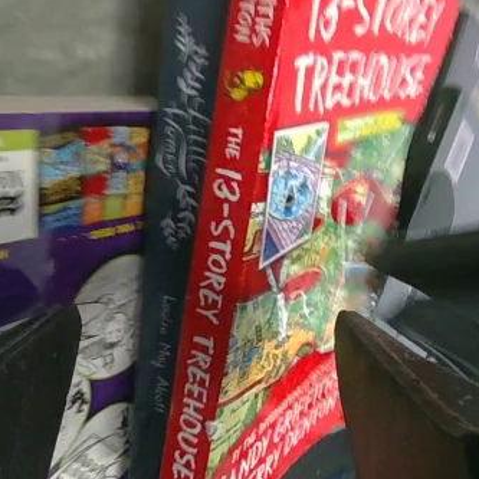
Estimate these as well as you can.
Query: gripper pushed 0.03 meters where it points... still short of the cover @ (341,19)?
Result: Yes
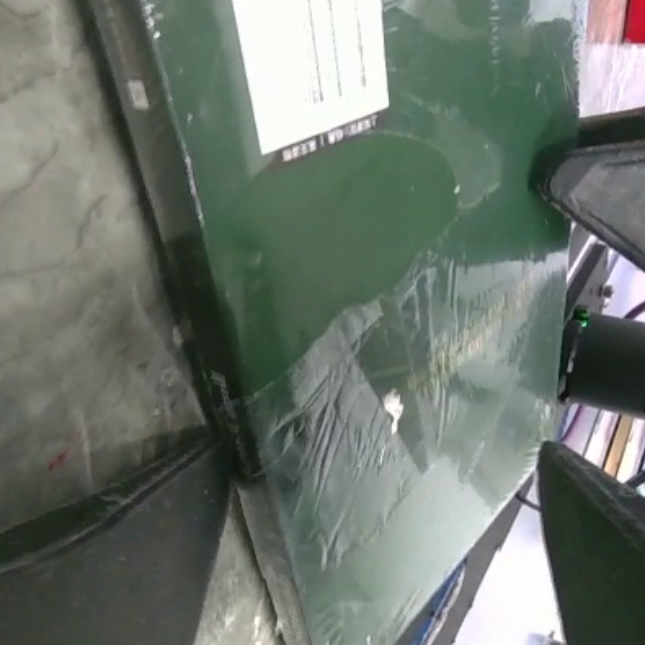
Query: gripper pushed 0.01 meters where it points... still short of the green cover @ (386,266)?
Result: Yes
